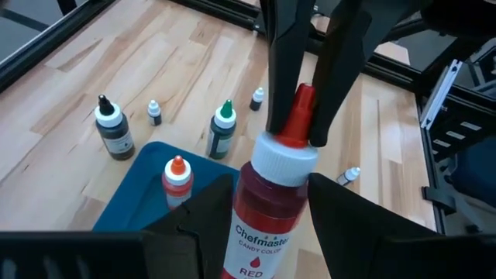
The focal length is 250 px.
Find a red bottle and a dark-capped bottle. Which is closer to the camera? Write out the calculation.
Red bottle: pixel (266, 213), depth ~ 10.3 cm
Dark-capped bottle: pixel (115, 129), depth ~ 30.1 cm
Depths: 10.3 < 30.1
Closer to the camera: red bottle
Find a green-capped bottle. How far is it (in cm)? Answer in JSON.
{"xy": [221, 129], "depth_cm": 33.3}
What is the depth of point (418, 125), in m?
0.554
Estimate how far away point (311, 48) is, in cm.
59.7
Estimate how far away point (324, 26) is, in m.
0.661
